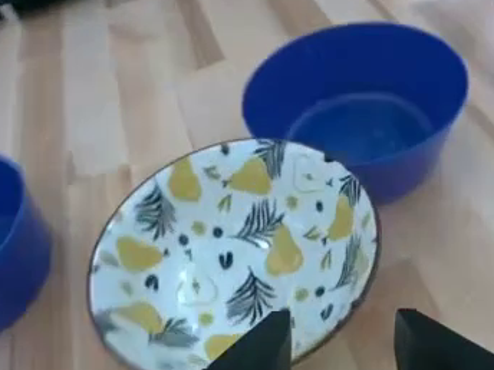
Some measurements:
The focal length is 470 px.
The forward offset of the patterned bowl @ (239, 240) from the gripper's fingertips along the gripper's axis is one hundred thirty-five millimetres.
The sideways and vertical offset from the gripper's axis to the blue bowl @ (356, 92) is twenty-three millimetres to the right and fifty-one millimetres up.
Only counting the approach direction, the blue bowl @ (356, 92) is forward of the fingertip plane by two hundred twenty-nine millimetres.
